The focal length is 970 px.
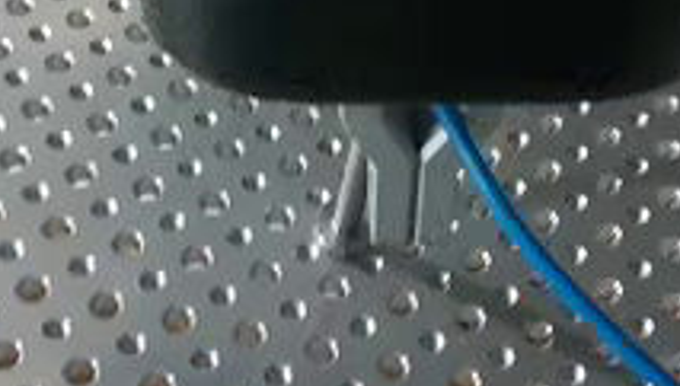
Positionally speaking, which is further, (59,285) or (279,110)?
(279,110)

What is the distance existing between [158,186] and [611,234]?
141mm

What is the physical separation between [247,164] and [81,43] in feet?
0.233

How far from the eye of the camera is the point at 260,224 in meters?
0.286

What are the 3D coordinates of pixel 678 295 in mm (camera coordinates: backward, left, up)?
(-291, -101, -31)

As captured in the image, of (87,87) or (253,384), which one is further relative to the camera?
(87,87)

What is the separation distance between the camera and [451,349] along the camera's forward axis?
0.891 feet

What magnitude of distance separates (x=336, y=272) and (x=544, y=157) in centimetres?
8.3

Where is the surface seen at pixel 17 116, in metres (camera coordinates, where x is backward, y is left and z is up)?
(-0.296, 0.098, 0.023)

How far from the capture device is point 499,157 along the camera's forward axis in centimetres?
31.2

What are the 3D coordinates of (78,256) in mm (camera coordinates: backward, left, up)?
(-272, 73, -18)

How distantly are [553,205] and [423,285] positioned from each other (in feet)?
0.175

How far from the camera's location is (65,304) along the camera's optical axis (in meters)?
0.263

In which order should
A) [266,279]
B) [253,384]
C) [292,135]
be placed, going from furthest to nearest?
[292,135], [266,279], [253,384]

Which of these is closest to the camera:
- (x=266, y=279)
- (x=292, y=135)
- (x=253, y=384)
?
(x=253, y=384)

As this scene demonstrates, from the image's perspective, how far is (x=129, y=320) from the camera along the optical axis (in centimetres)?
26.3

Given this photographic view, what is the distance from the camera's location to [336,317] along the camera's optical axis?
0.894 ft

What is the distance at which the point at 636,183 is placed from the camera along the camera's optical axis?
12.36 inches

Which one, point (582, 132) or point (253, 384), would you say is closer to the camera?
point (253, 384)

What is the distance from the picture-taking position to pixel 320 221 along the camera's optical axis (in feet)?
0.948

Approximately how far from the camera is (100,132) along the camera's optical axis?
29.7cm

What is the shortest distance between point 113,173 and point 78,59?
4.7 centimetres

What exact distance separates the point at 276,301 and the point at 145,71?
92 mm
